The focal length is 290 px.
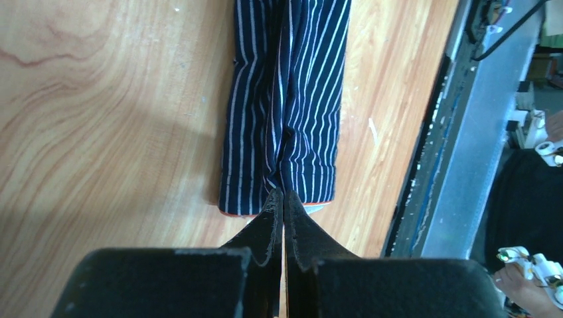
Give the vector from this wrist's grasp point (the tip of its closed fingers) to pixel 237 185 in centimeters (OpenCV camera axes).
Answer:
(-2.8, -0.4, 2.1)

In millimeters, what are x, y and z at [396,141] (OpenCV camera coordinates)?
(127, -23, 331)

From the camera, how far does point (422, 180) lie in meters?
0.418

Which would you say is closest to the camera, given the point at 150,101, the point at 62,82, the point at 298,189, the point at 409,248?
the point at 62,82

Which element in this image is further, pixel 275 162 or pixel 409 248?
pixel 409 248

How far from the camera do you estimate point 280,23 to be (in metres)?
0.164

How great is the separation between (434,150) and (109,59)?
426 millimetres

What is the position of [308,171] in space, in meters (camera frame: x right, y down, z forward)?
(0.015, 0.006, 0.194)

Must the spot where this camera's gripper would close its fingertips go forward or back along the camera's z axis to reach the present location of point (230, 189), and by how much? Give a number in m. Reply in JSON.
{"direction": "forward", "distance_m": 0.021}

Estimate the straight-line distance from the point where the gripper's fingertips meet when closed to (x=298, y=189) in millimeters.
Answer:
41

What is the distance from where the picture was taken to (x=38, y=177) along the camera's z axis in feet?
0.374

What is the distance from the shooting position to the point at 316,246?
0.078 meters

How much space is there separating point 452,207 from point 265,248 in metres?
0.586

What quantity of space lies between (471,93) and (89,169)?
21.37 inches

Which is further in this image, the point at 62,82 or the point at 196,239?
the point at 196,239

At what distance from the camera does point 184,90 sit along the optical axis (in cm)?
14.7

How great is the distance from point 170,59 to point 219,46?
29mm

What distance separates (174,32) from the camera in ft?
0.451

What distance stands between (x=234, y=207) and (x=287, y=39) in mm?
102

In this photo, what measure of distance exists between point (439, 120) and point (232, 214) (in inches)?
14.26

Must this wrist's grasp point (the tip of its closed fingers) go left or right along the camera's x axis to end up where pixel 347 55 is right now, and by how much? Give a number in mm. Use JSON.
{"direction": "right", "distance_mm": 51}

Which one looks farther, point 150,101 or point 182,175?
point 182,175

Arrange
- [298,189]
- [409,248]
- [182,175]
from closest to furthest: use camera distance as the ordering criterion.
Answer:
[182,175] → [298,189] → [409,248]

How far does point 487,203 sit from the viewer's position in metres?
0.831

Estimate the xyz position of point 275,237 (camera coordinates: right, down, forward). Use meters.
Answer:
(-0.003, 0.023, 0.087)

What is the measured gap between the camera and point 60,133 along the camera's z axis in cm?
11.6

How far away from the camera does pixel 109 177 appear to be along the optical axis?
0.132 meters
